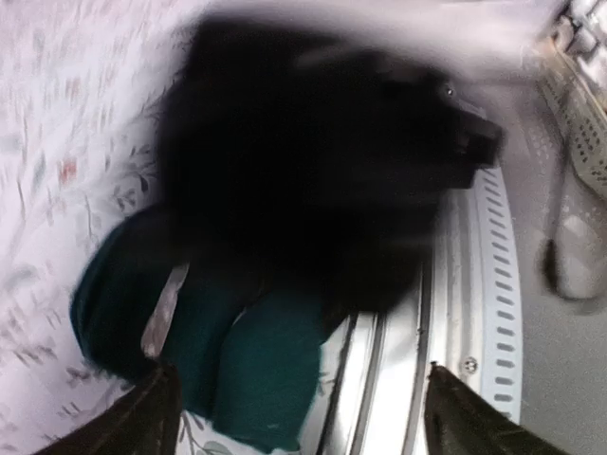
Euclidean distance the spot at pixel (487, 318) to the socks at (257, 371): 155 mm
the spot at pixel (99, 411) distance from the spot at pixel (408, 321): 163 mm
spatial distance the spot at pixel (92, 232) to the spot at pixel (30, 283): 45 mm
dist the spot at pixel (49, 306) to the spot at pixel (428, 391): 168 mm
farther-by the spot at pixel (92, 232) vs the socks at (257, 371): 46 mm
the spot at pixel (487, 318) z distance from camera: 177 mm
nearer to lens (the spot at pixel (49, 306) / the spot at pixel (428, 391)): The spot at pixel (428, 391)
